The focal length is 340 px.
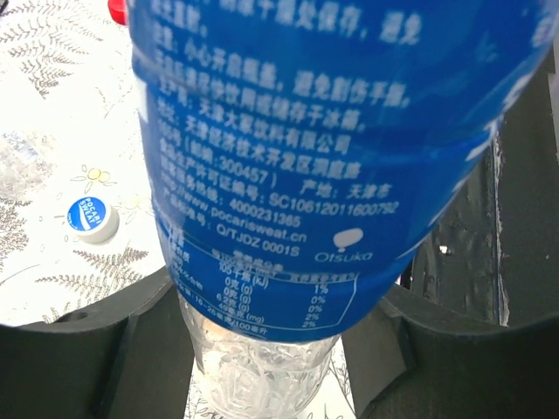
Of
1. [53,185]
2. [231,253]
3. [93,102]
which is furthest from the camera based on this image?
[93,102]

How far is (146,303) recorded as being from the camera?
0.277ft

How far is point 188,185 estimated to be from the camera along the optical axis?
55 millimetres

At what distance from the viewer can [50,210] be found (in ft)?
0.773

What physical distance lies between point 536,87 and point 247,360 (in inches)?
14.68

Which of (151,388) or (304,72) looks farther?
(151,388)

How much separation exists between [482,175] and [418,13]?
0.287 m

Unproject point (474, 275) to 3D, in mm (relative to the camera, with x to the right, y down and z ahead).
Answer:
(145, 45, 243)

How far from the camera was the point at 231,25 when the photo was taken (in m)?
0.038

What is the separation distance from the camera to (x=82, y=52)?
29.2 cm

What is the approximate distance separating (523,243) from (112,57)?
0.364 m

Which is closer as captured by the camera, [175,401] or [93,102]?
[175,401]

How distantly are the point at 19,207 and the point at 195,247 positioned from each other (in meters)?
0.235

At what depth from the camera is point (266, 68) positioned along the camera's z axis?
3.9 cm

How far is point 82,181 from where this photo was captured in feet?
0.807

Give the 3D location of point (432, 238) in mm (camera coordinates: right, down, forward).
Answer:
(119, 19, 254)

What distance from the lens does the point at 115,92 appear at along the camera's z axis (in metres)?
0.279

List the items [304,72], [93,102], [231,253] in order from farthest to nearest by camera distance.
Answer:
[93,102]
[231,253]
[304,72]

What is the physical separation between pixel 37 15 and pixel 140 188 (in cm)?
20.7

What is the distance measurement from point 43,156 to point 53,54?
0.336ft

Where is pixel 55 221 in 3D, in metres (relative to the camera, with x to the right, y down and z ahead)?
(-0.149, 0.006, 0.233)

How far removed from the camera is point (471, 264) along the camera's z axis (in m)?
0.247

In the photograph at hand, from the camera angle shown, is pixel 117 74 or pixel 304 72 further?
pixel 117 74
